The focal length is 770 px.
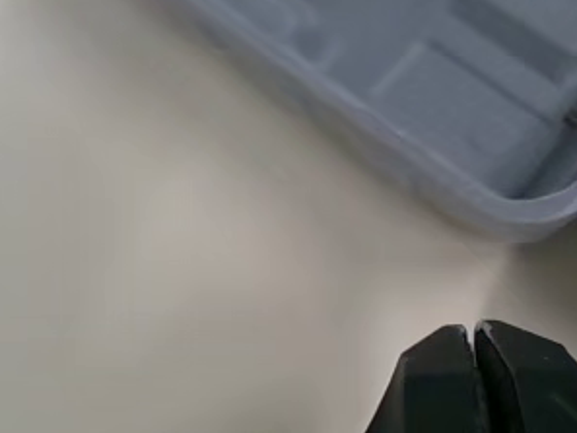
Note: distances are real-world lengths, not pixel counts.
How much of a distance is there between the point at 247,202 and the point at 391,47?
0.143 ft

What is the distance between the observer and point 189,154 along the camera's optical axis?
15.3 cm

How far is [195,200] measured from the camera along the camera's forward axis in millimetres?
149

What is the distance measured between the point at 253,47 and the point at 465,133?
0.145ft

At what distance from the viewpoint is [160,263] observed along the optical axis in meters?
0.15

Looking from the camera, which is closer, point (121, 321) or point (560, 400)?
point (560, 400)

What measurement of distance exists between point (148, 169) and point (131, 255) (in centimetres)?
1.7

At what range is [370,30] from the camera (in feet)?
0.52

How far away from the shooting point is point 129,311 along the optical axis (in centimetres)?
14.3

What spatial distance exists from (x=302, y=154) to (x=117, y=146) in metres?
0.04

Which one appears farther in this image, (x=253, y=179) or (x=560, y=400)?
(x=253, y=179)

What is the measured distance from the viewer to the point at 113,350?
0.14 meters

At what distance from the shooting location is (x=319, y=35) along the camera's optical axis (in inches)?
6.26

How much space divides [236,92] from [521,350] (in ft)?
0.30

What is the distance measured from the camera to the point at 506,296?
126 millimetres

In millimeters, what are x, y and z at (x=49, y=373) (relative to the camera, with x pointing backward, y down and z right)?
(-141, 28, -42)

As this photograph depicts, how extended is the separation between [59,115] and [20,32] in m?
0.02

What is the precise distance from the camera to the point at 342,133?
14.5 cm

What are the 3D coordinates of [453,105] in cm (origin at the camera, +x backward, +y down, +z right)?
(-14.7, -2.1, 3.2)

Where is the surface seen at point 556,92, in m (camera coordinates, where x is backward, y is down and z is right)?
(-0.144, -0.024, 0.052)
